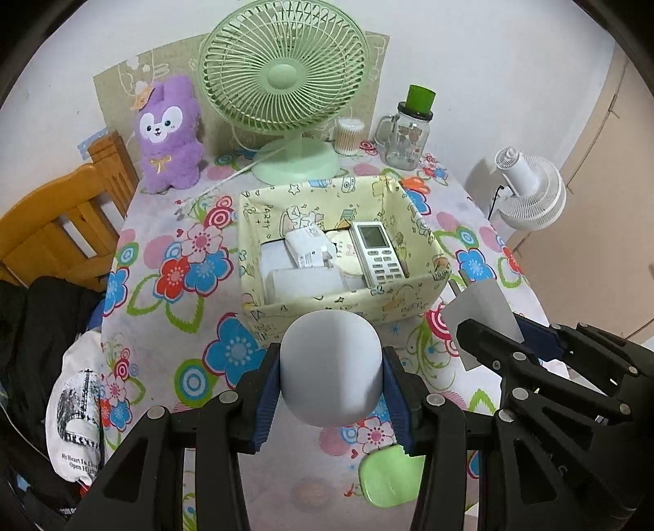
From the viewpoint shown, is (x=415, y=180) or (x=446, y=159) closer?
(x=415, y=180)

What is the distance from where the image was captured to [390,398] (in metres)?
0.093

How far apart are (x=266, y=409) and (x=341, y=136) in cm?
51.5

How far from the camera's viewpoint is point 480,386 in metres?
0.264

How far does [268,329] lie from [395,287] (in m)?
0.117

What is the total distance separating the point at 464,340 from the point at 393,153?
1.466 ft

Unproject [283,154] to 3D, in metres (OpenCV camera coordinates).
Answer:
(-0.086, -0.245, 0.421)

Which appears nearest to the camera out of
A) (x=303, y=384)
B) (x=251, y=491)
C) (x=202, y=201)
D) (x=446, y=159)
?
(x=303, y=384)

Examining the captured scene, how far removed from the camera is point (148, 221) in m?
0.349

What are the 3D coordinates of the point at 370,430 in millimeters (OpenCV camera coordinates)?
(44, 155, 233)

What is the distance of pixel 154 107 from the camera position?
274 millimetres

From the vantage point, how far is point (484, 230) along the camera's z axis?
41.6 cm

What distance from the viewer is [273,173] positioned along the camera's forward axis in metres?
0.409

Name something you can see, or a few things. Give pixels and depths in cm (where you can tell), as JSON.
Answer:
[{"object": "white floor fan", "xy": [531, 192], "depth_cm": 55.9}, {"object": "wooden chair", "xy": [61, 229]}, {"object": "green desk fan", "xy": [284, 78], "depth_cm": 21.1}, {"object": "floral-clothed bench", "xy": [164, 327], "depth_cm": 26.4}, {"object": "cotton swab jar", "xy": [348, 136], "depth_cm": 44.8}, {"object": "green lid", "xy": [420, 100], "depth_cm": 34.6}]

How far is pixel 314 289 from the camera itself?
0.266m

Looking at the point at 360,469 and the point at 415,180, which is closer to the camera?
the point at 360,469

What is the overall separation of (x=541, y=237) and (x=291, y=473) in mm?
1471

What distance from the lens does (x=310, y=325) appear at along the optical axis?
109 mm
